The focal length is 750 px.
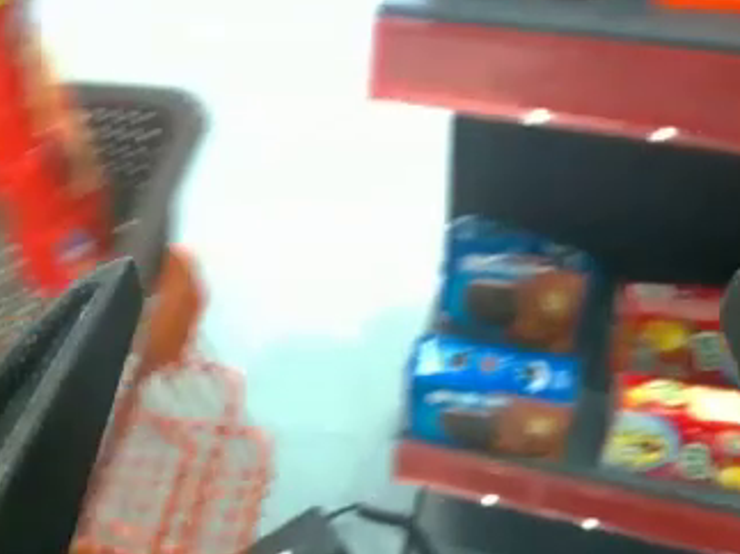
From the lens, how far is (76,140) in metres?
0.356

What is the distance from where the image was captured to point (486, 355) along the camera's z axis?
58.1cm

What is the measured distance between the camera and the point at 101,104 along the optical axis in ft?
1.313

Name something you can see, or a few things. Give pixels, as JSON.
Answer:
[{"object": "pale floor", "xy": [303, 257]}]

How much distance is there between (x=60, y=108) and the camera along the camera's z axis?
13.52 inches
